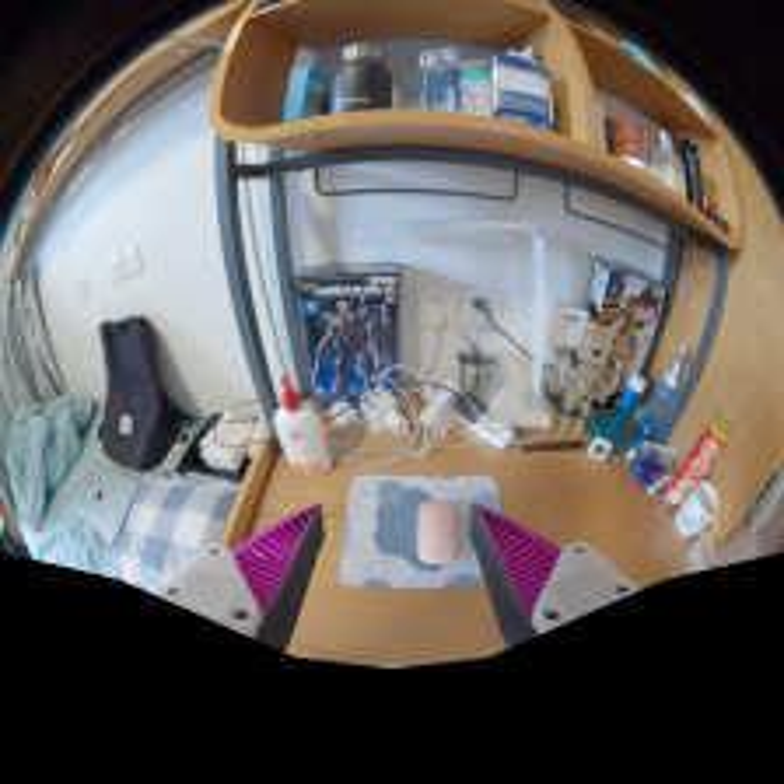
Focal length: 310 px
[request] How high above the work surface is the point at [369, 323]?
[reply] 0.240 m
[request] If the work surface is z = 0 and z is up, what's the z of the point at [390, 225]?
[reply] 0.436 m
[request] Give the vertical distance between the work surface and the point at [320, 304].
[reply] 0.286 m
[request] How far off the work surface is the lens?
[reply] 0.519 m
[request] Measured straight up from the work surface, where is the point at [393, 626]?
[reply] 0.000 m
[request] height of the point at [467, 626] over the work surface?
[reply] 0.000 m
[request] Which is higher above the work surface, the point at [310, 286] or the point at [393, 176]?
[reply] The point at [393, 176]
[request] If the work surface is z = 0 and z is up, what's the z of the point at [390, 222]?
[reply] 0.444 m
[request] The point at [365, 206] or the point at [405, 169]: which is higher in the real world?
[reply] The point at [405, 169]
